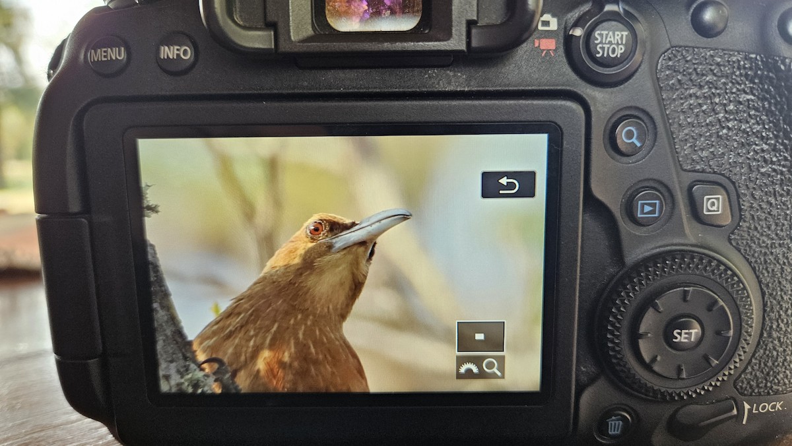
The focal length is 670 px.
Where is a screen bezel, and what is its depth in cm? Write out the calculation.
Pixel: (311, 421)
Endpoints: (94, 251), (577, 295)
Span in the image = sqrt((577 - 94)**2 + (295 - 251)**2) = 485 px
Real span ~ 7.6 cm
Distance = focal length * real span / span in the image = 670 * 7.6 / 485 = 10.5 cm
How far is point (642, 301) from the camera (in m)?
0.104
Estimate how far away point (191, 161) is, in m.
0.102
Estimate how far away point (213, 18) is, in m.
0.095
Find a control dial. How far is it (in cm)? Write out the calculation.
Pixel: (676, 326)
Endpoints: (613, 365), (743, 284)
Span in the image = sqrt((743 - 613)**2 + (365 - 284)**2) = 153 px
Real span ~ 2.4 cm
Distance = focal length * real span / span in the image = 670 * 2.4 / 153 = 10.5 cm
